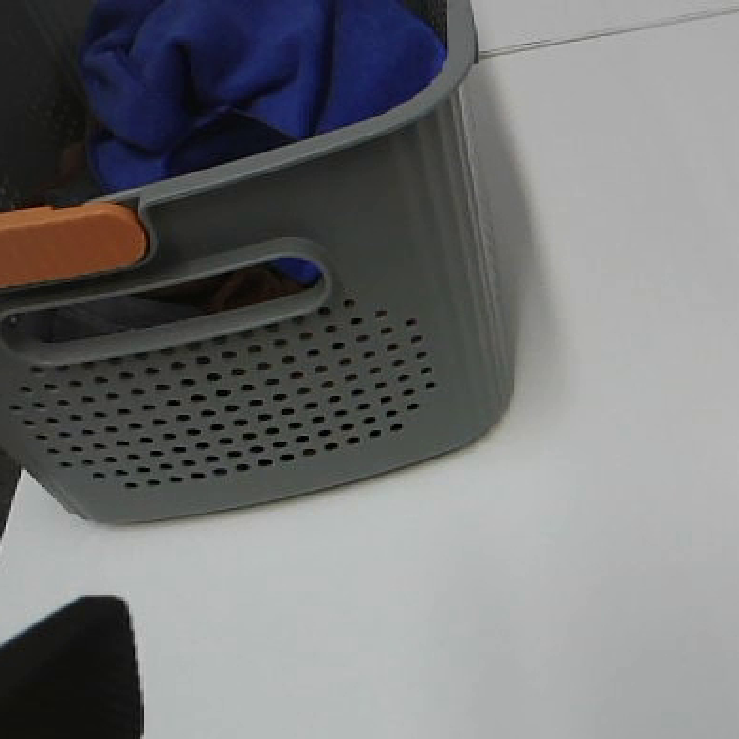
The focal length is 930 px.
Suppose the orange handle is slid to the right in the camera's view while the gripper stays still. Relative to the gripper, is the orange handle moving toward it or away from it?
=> toward it
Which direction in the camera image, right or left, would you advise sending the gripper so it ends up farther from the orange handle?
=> right
